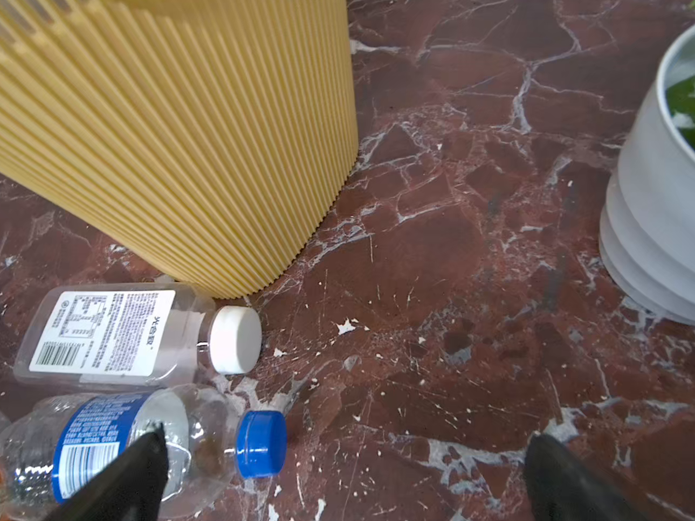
**To end up at the blue-capped bottle, should the blue screw cap at x=262, y=426 be nudged left or right?
A) right
B) left**
B) left

**Is the blue screw cap at x=262, y=426 wider than a width of 1.3 centimetres?
A) Yes
B) No**
A) Yes

